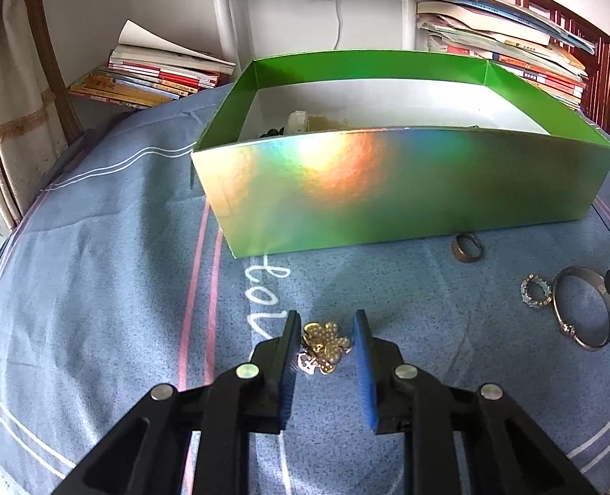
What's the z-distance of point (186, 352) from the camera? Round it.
About 0.13 m
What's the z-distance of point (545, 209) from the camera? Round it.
About 0.14 m
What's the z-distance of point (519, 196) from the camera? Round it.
About 0.13 m
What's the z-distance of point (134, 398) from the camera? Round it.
About 0.11 m
